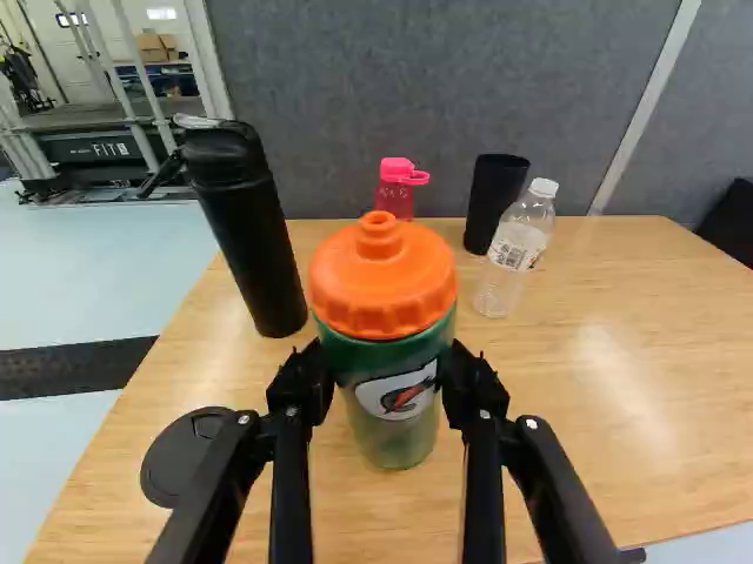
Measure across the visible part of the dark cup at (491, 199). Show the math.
Actual size ≈ 18.0 cm
Endpoints: (476, 254), (505, 154)
Size in the image = √((505 - 476)² + (254 - 154)²) = 104 px
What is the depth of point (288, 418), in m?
0.118
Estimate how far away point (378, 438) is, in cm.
18.3
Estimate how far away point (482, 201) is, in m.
0.483
